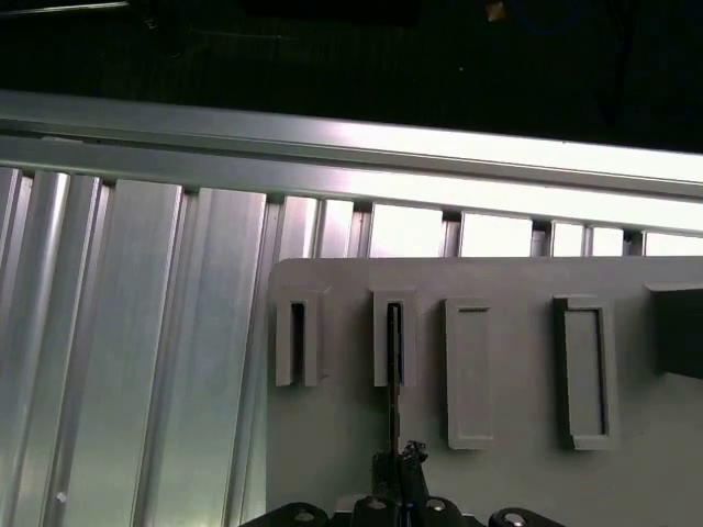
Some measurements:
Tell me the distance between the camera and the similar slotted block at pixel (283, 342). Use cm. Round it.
16 cm.
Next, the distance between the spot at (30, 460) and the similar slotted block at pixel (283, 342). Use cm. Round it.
13 cm.
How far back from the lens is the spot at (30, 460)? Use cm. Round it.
19 cm.
